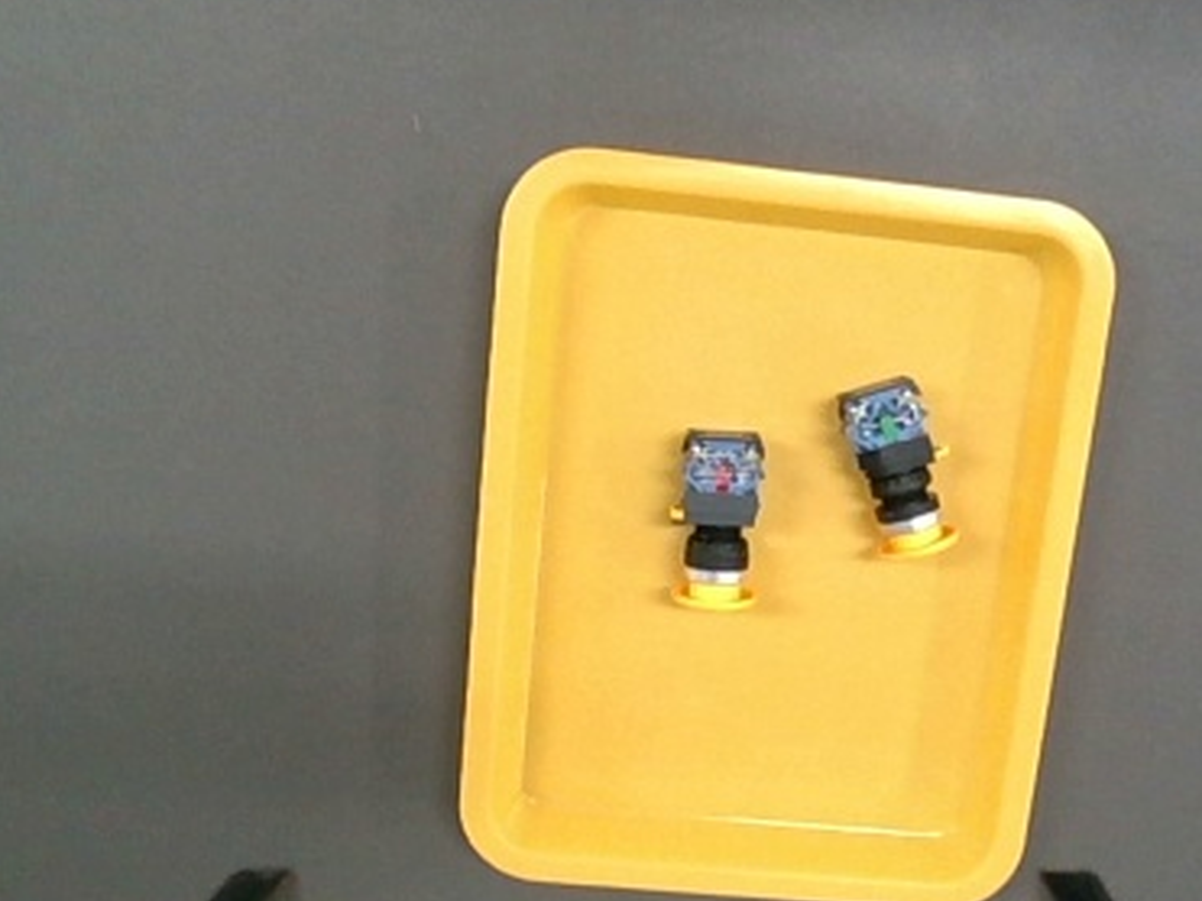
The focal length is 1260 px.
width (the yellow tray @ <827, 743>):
26.6 centimetres
